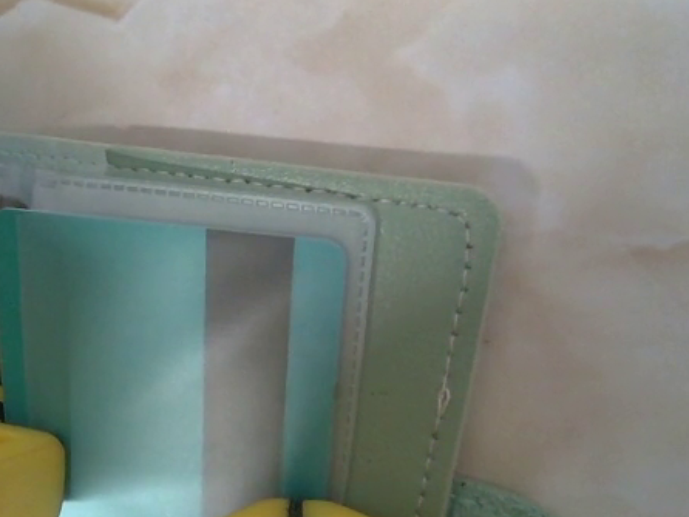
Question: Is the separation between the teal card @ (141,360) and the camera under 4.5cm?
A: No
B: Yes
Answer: A

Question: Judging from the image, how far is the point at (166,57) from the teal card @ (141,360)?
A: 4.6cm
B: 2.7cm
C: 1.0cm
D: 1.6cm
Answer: A

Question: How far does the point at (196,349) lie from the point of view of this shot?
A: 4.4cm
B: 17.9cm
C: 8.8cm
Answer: C

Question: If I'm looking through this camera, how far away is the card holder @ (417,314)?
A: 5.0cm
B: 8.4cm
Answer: B

